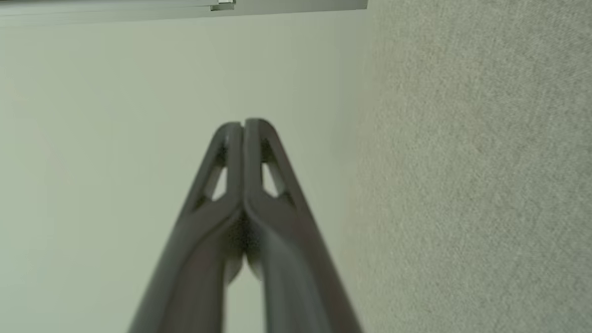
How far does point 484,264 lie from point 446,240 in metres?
0.034

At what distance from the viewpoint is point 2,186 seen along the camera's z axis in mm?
886

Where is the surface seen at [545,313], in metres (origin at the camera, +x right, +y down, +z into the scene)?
(0.100, 0.058, 0.223)

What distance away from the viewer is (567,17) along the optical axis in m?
0.186

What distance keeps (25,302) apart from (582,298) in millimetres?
1195

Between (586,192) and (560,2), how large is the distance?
2.74 inches

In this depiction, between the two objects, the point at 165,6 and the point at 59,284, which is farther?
the point at 59,284

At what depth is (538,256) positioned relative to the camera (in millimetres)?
222

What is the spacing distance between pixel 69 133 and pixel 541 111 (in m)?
0.798

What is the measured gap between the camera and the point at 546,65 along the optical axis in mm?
200

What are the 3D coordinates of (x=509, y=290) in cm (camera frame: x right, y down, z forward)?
(9.4, 5.4, 24.4)

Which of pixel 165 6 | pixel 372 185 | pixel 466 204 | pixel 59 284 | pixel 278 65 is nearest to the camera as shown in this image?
pixel 466 204

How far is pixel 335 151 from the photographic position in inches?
37.01

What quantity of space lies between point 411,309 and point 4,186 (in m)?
0.827

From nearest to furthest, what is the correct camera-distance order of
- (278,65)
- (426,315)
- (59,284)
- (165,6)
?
(426,315), (165,6), (278,65), (59,284)

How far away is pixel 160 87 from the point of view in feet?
2.617

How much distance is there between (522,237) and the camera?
9.04 inches

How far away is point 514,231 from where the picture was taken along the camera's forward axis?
0.768ft

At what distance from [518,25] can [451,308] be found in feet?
0.528

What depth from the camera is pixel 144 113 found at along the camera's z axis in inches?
32.48

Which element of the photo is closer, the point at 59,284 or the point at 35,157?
the point at 35,157

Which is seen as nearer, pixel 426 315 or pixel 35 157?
pixel 426 315

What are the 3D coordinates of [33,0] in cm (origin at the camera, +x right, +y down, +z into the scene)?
(-39.5, -24.8, 66.9)
